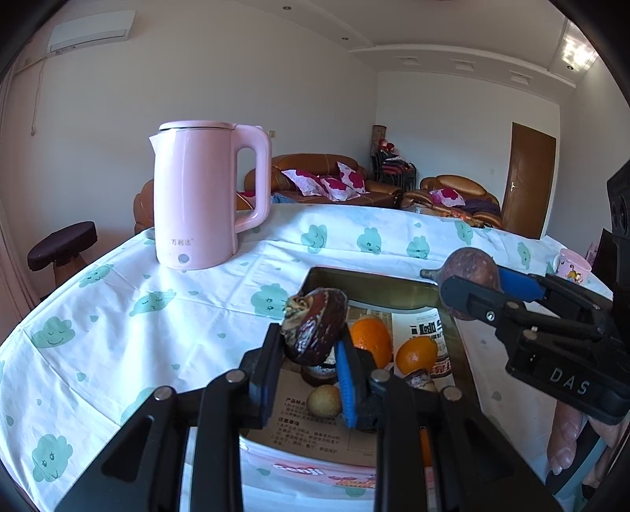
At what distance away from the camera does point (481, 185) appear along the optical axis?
309.1cm

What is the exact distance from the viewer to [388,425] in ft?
0.183

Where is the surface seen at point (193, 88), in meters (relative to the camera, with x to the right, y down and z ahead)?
(-1.050, -1.660, 1.559)

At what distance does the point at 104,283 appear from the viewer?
0.242 meters

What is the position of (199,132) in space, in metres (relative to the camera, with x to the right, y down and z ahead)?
(-0.145, -0.184, 0.260)

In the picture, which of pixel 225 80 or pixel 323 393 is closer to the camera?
pixel 323 393

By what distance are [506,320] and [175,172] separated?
375 millimetres

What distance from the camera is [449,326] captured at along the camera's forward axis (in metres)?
0.215

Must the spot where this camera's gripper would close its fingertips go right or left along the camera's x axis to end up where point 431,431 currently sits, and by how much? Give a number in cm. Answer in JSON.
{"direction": "right", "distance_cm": 4.0}

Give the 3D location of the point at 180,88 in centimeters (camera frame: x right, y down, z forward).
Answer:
(-113.9, -162.4, 146.6)

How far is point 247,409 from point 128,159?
2.194m

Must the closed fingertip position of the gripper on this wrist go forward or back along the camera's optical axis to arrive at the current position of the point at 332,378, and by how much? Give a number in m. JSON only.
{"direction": "forward", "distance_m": 0.041}

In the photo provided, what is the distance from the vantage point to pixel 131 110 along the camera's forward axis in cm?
123.6

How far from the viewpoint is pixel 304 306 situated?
0.357 feet

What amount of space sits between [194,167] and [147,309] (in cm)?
19.6

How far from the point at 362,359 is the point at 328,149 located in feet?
11.755

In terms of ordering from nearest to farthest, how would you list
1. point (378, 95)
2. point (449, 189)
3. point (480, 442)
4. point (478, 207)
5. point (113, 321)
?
point (480, 442)
point (113, 321)
point (478, 207)
point (449, 189)
point (378, 95)

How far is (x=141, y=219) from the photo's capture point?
146.5 cm

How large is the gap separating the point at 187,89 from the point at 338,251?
226.2 cm

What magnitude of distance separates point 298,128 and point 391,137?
215.1 centimetres

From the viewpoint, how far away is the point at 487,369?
179 millimetres

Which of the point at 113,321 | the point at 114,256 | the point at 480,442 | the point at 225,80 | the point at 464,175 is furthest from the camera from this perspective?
the point at 464,175

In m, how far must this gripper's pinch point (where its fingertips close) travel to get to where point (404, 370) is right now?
0.102

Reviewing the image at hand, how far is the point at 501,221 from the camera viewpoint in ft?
8.287

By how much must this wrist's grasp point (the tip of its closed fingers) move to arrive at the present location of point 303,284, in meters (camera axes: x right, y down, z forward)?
(-0.005, -0.020, 0.107)

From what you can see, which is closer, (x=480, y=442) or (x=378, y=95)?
(x=480, y=442)

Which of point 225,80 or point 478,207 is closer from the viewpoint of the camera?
point 225,80
